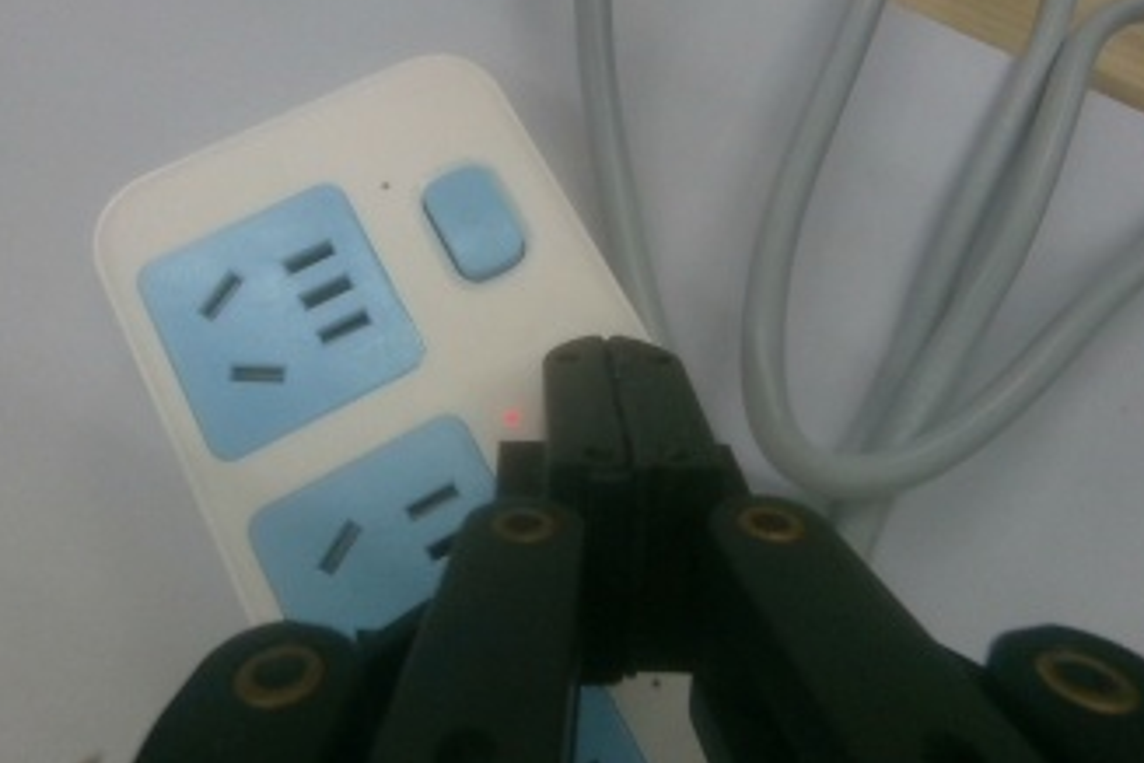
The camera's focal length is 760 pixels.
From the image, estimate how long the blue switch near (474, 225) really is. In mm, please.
It's 18 mm long.

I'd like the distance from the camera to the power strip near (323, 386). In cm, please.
About 11.4 cm from the camera.

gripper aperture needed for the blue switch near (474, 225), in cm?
1.2 cm

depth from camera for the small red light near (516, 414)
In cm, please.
Roughly 11.2 cm from the viewpoint.

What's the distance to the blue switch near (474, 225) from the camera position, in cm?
11.7 cm, roughly.

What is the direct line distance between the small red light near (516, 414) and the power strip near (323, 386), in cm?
Around 2.9 cm.

